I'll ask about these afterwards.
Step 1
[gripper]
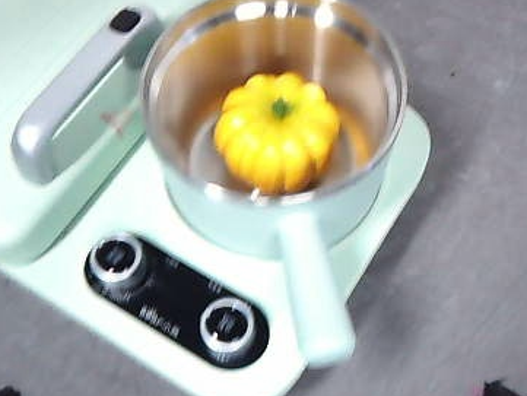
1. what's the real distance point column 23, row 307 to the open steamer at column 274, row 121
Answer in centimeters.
23cm
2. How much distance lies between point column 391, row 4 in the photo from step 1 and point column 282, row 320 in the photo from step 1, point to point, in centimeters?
33cm
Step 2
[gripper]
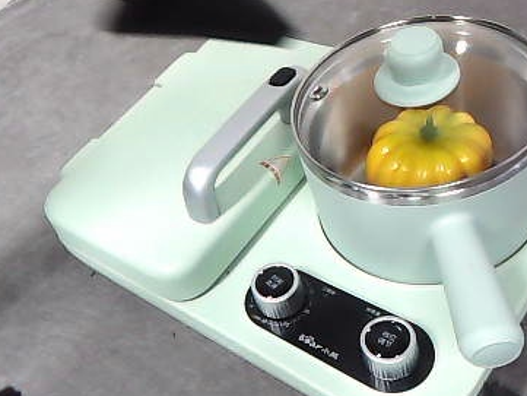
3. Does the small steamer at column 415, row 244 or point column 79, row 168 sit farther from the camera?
point column 79, row 168
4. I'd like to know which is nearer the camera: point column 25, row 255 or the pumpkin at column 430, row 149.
the pumpkin at column 430, row 149
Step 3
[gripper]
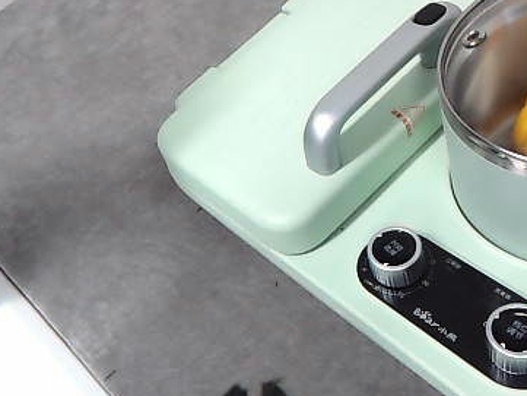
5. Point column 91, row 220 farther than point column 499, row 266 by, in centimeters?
20cm
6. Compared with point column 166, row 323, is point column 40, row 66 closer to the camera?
no
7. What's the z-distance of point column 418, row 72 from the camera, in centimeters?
44cm
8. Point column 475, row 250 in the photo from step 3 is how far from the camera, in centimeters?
40cm
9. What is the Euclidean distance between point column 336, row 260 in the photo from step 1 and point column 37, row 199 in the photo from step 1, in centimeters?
20cm
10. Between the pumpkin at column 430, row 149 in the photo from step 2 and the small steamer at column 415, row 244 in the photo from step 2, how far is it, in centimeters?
7cm
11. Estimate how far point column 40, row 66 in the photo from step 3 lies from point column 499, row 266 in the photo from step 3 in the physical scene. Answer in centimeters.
57cm
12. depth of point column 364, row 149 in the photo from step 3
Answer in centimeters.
43cm
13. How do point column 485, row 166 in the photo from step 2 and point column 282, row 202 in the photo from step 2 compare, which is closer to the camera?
point column 485, row 166 in the photo from step 2
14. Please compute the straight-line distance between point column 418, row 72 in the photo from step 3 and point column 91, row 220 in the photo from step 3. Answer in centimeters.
31cm
